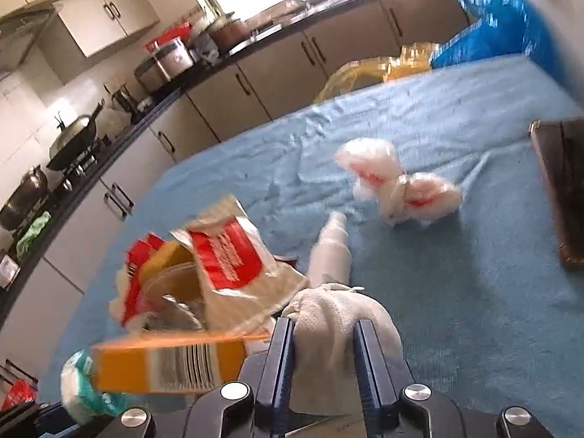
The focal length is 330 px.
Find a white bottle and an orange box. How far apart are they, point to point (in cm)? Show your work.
White bottle: pixel (330, 255), depth ≈ 23.4 cm
Orange box: pixel (144, 362), depth ≈ 16.1 cm
Gap in the image plane ≈ 12.2 cm
Depth gap = 23.4 − 16.1 = 7.3 cm
Total distance = √(gap in the image plane² + depth gap²) = √(12.2² + 7.3²) = 14.2 cm
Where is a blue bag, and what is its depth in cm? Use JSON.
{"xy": [510, 26], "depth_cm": 48.2}
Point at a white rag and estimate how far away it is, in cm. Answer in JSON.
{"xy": [327, 311], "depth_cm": 12.6}
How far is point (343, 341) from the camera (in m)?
0.119
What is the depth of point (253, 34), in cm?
161.3
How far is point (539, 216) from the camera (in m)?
0.206
